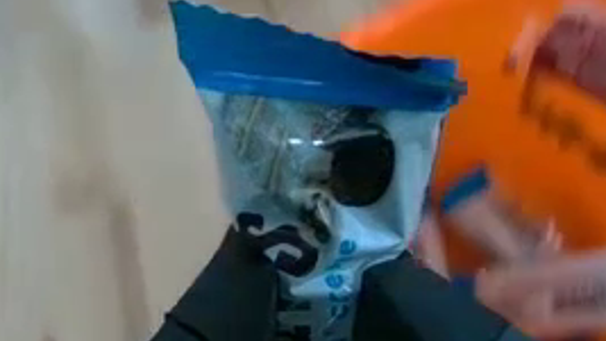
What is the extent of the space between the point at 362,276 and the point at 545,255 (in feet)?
0.806

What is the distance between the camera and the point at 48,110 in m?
0.381

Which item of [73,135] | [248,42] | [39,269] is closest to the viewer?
[248,42]

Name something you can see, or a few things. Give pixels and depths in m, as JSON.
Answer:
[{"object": "light blue-and-white candy", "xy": [321, 185], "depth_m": 0.088}]

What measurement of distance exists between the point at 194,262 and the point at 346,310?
268mm

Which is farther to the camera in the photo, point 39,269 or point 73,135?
point 73,135

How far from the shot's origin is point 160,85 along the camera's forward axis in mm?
385

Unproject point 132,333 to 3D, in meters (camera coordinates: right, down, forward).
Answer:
(-0.080, 0.075, 0.342)

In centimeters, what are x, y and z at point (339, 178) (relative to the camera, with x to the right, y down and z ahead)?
(0.4, 0.1, 8.8)

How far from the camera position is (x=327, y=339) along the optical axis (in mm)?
94

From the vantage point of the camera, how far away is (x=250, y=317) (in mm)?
77

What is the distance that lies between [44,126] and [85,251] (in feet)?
0.237

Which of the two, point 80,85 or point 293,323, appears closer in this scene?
point 293,323

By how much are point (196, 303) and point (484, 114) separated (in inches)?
10.19

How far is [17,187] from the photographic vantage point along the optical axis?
36.6 centimetres

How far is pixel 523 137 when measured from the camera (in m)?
0.328

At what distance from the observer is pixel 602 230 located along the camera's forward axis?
325mm

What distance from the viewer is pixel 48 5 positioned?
0.402 m
